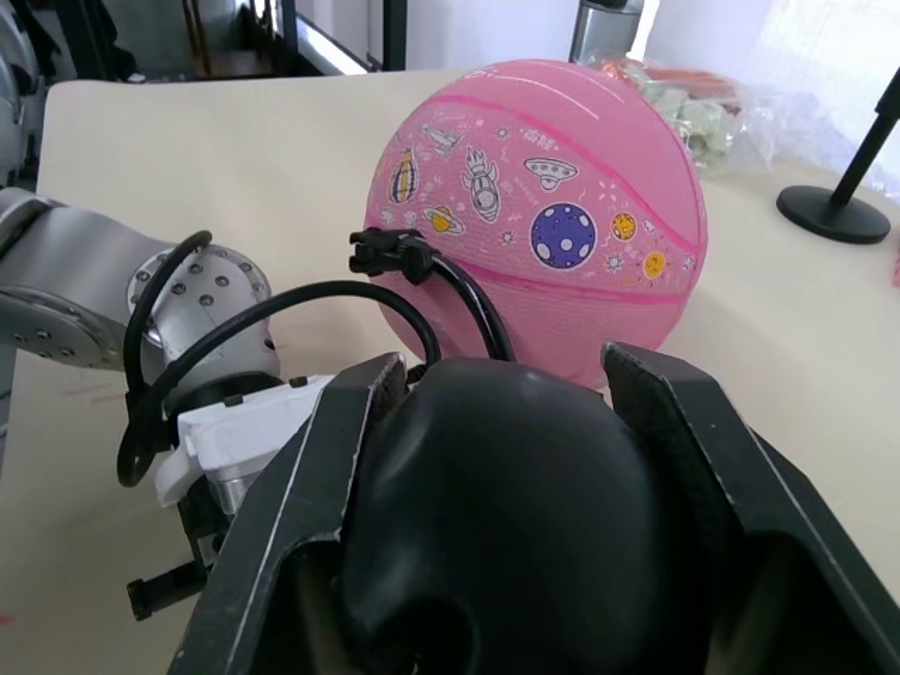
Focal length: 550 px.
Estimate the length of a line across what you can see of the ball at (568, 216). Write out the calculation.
Real span ≈ 15.2 cm
Edge pixels: (431, 96), (679, 314)
Span in the image = √((679 − 431)² + (314 − 96)²) = 330 px
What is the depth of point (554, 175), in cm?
21.5
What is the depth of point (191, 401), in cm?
20.5
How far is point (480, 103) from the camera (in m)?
0.234
